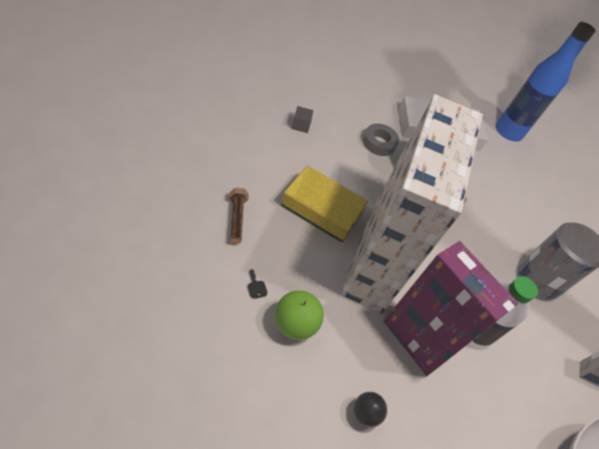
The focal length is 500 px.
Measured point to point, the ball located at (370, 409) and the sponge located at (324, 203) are 11.7 inches apart.
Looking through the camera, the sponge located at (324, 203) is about 28.8 inches away.
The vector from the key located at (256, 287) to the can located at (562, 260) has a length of 16.6 inches.
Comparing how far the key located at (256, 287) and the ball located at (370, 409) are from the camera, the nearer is the ball.
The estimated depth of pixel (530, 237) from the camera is 32.5 inches.
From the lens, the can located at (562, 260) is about 27.0 inches away.
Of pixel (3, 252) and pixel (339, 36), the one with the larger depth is pixel (339, 36).
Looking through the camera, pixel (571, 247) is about 26.7 inches away.
